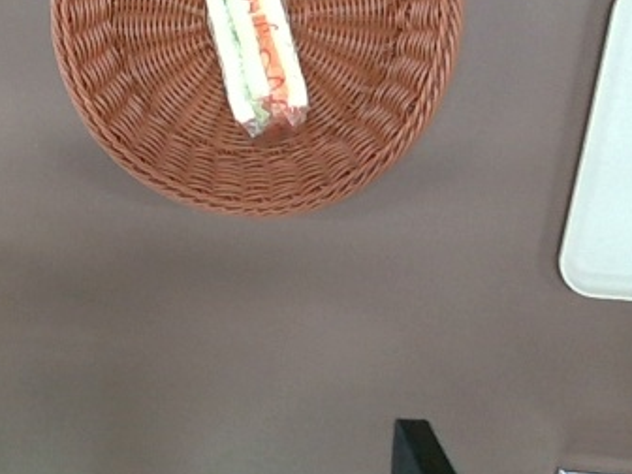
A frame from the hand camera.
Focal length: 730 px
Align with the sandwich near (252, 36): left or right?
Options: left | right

right

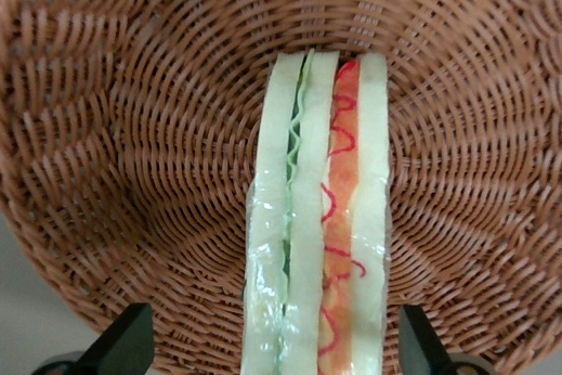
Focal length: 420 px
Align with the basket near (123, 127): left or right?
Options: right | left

left

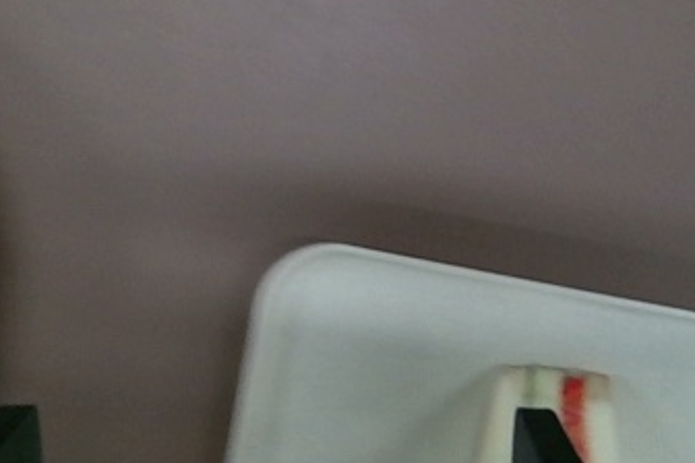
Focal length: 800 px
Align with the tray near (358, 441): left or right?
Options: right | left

right

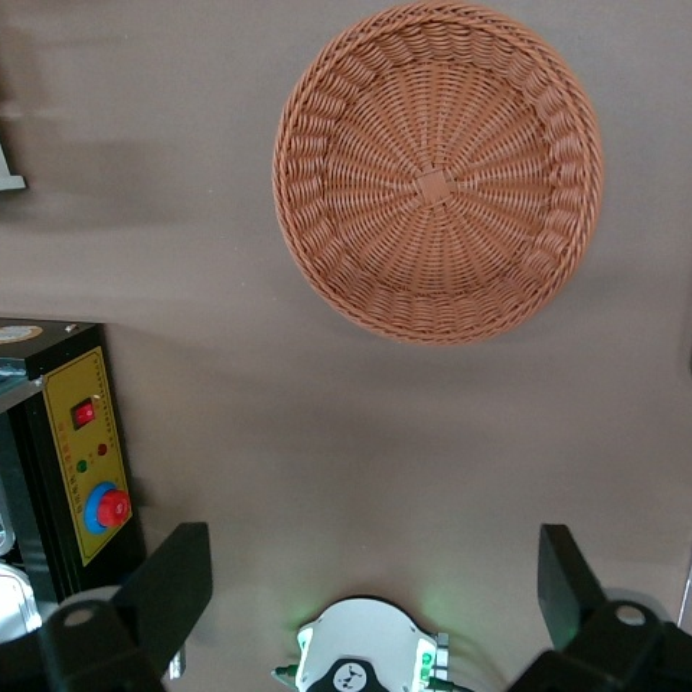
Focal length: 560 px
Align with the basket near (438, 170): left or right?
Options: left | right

right

